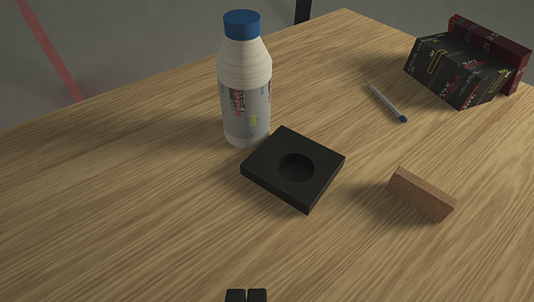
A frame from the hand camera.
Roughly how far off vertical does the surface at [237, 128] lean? 0 degrees
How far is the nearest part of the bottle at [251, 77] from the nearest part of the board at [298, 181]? 0.7cm
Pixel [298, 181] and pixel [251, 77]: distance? 10.7cm
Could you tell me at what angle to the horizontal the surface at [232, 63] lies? 63 degrees
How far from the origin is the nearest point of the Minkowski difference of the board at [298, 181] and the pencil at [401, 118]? 10.7cm
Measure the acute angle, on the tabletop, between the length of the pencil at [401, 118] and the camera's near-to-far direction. 20 degrees
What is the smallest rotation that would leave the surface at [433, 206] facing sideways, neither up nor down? 0 degrees
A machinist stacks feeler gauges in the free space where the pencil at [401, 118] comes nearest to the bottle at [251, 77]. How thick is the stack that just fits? 15.5cm
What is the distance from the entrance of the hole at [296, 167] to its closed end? 1.1cm
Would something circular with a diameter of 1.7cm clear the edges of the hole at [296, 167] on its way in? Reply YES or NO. YES
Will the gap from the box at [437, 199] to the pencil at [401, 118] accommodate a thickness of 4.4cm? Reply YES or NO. YES
